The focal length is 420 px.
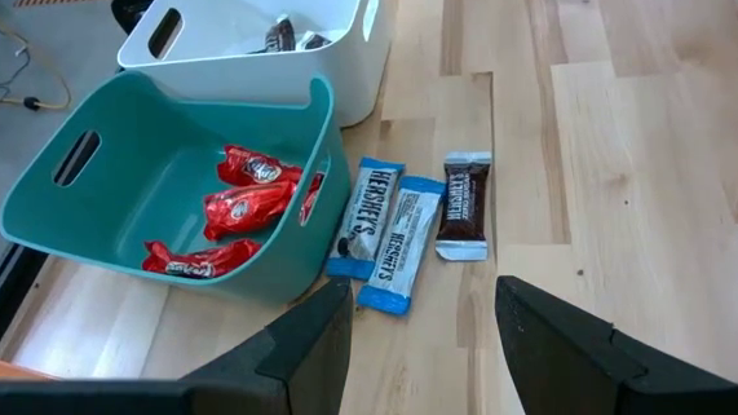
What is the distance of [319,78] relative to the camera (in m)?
0.26

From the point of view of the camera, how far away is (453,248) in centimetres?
25.7

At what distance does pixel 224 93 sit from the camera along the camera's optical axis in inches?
12.38

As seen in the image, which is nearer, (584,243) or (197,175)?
(584,243)

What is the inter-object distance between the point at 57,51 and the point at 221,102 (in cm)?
281.5

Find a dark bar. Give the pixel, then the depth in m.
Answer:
(464, 207), 0.263 m

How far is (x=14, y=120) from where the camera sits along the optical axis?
2.18 m

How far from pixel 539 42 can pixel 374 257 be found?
226 millimetres

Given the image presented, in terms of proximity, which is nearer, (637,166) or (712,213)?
(712,213)

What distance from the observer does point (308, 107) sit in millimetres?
284

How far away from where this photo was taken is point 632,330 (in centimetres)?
21.0

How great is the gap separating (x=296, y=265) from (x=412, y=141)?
0.444ft

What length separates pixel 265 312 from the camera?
0.27 meters

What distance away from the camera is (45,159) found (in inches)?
11.58

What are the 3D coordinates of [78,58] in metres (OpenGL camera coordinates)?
(-1.578, 0.807, -2.351)

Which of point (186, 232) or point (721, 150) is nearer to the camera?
point (721, 150)

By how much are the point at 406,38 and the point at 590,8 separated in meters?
0.15

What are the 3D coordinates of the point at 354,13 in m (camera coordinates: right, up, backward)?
(-0.009, 0.128, -0.281)
